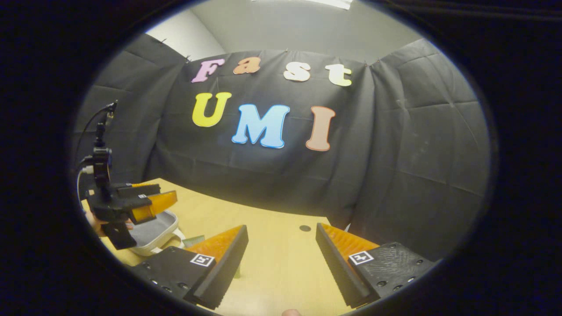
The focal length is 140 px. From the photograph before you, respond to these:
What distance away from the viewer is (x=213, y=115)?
82.1 cm

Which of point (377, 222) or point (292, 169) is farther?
point (292, 169)

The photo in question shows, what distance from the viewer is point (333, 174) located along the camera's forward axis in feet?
2.58

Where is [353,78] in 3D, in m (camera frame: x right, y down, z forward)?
(0.517, -0.685, 0.723)

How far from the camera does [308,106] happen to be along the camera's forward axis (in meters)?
0.77

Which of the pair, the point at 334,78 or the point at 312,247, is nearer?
the point at 312,247

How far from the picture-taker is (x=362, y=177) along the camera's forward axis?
74.3 centimetres

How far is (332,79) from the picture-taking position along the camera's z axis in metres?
0.74

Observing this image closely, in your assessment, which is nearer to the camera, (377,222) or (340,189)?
(377,222)

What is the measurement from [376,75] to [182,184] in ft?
5.79

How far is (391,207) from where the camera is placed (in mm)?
473

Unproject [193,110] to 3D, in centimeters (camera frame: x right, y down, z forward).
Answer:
(-67.2, -44.6, 82.7)

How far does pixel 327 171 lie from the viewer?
2.595ft

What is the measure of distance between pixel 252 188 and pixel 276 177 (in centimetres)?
16.9

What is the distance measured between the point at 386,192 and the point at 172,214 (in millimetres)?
948

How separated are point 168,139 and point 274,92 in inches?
36.97

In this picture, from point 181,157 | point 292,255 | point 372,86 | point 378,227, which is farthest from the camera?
point 181,157

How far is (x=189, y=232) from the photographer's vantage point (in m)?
0.37

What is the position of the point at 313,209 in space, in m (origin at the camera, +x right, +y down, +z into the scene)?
(0.200, 0.339, 0.813)

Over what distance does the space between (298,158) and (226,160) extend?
447 mm

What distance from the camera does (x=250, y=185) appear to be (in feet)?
2.71

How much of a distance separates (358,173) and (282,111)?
0.62 meters

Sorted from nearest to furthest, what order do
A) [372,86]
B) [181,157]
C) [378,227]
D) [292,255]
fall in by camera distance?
[292,255], [378,227], [372,86], [181,157]
